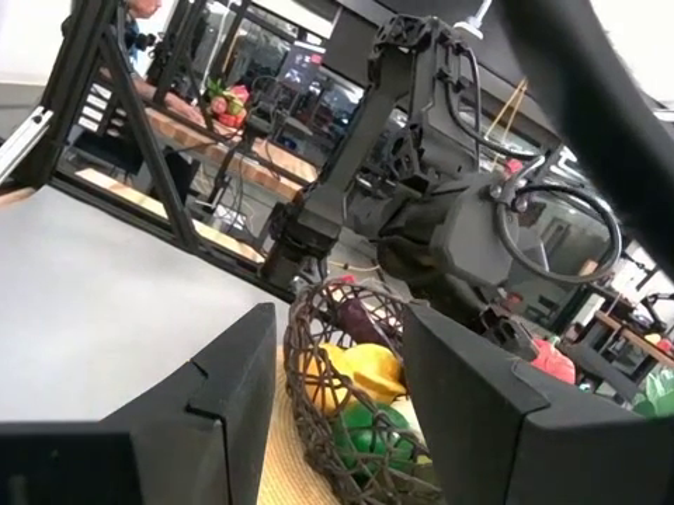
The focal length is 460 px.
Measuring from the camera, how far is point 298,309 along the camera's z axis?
1.301ft

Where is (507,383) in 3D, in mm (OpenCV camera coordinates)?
(25, 19, 68)

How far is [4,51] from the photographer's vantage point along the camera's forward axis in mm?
3173

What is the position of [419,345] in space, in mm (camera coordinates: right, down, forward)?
(16, 19, 94)

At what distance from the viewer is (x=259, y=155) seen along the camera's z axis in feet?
5.504

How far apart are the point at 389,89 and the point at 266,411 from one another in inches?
21.77

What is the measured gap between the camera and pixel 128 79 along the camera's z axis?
0.548 m

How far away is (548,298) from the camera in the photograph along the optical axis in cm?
524.9

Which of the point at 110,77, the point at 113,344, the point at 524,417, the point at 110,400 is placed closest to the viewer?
the point at 524,417

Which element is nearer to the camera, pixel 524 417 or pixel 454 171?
pixel 524 417

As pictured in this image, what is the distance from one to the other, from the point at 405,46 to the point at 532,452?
531 mm

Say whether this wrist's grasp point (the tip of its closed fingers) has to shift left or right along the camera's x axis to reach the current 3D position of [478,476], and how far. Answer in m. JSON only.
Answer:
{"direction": "right", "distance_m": 0.019}

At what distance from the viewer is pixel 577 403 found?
0.064 metres

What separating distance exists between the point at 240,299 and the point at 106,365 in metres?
0.239

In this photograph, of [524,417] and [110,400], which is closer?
[524,417]

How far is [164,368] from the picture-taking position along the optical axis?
0.400 metres

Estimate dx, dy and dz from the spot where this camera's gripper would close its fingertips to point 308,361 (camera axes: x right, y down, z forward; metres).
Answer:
(-0.026, 0.068, 0.250)

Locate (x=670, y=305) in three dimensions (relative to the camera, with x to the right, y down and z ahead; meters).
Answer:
(2.469, 0.391, 3.540)

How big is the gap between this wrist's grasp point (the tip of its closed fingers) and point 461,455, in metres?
0.040

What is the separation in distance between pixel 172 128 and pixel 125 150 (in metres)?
0.228

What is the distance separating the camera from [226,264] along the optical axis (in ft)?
2.102

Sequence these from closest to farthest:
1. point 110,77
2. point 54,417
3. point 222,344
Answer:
point 222,344 < point 54,417 < point 110,77

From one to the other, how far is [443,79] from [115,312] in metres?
0.390

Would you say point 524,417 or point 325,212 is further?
point 325,212

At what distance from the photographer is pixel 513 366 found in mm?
74

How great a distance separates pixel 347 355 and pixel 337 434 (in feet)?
0.451

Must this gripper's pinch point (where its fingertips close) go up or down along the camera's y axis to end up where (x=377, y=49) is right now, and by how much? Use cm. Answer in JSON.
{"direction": "up", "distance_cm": 27.1}
